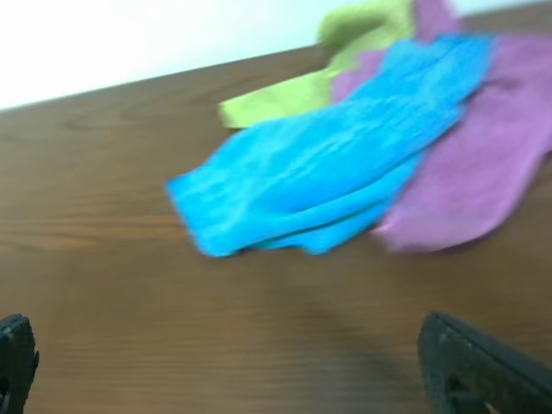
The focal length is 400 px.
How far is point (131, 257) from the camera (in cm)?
34.4
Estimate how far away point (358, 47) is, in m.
0.45
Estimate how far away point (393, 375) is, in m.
0.23
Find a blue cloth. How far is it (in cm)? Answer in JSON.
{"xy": [304, 176], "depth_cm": 29.4}
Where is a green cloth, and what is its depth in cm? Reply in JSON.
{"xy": [362, 27], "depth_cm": 44.0}
